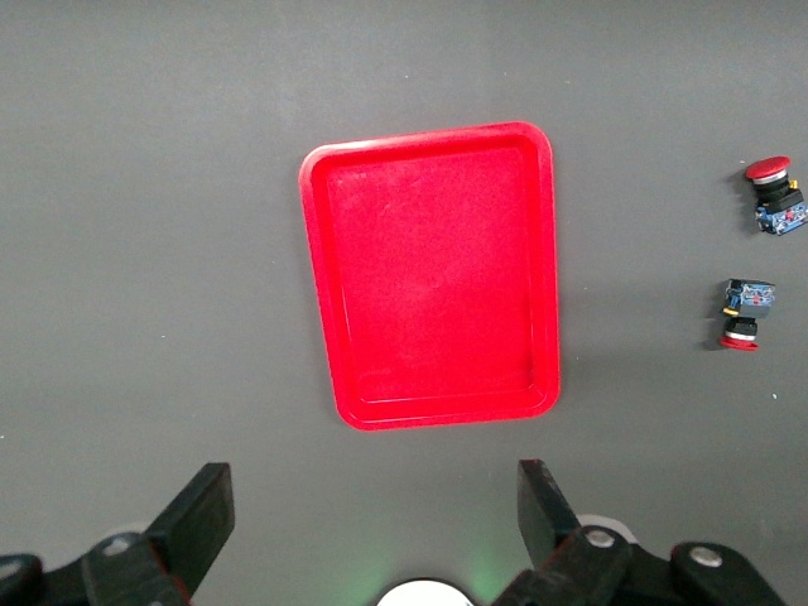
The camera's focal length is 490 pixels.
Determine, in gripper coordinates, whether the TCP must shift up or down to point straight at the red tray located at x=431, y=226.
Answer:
up
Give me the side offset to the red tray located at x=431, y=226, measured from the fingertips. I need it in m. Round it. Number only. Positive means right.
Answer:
0.04
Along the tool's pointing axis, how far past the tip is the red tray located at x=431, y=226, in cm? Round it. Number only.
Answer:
40
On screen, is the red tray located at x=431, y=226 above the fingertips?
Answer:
yes
